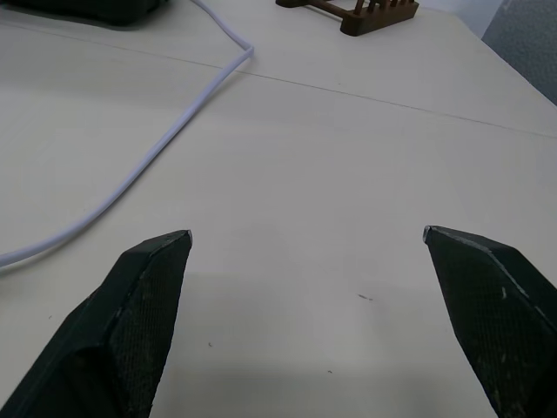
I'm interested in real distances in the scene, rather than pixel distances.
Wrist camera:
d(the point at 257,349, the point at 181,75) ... 8 inches
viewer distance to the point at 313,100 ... 10 inches
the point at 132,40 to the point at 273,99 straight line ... 5 inches
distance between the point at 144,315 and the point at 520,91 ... 17 inches
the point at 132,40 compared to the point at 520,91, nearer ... the point at 132,40
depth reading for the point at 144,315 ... 3 inches
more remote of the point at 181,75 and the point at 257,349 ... the point at 181,75
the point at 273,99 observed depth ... 10 inches
